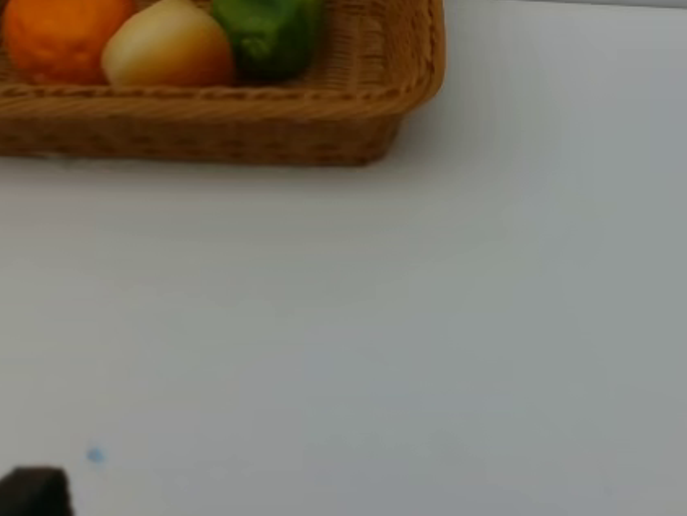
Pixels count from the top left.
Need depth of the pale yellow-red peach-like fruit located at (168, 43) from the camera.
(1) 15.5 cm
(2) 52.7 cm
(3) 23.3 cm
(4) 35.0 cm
2
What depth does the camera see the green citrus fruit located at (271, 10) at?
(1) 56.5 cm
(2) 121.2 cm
1
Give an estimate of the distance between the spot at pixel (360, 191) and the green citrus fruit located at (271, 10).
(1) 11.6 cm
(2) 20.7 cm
1
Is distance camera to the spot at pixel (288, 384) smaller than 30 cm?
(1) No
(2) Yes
1
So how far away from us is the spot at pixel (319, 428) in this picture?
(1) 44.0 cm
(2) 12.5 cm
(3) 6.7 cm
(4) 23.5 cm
1
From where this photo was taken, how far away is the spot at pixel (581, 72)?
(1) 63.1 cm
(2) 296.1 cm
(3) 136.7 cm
1
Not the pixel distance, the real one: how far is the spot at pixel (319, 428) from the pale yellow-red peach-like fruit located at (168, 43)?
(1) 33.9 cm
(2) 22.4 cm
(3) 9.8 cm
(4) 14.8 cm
2
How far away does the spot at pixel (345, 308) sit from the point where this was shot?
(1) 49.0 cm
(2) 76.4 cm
1
